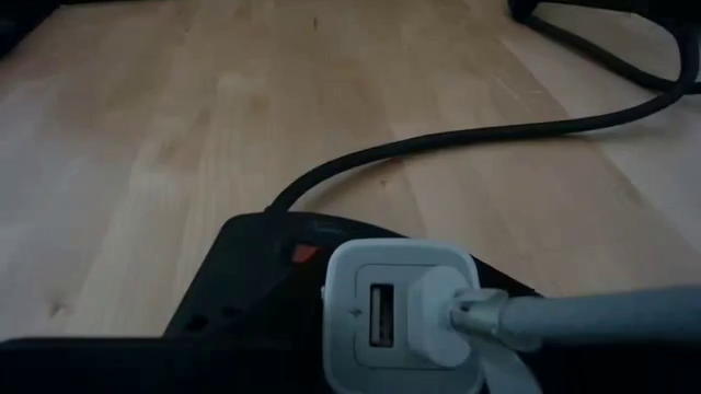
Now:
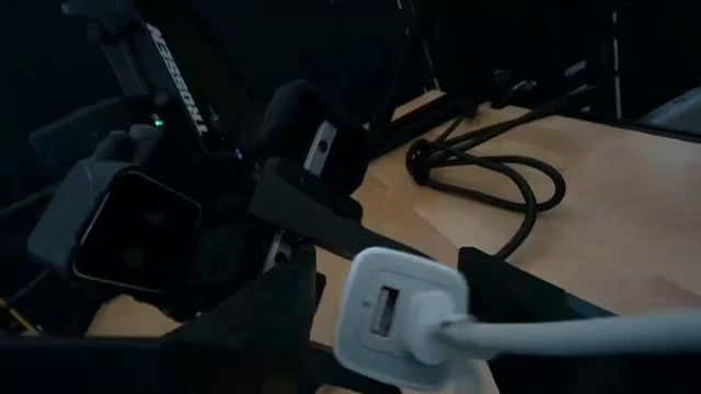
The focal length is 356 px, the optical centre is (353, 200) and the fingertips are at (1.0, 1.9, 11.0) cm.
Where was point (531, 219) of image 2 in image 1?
[667, 102]
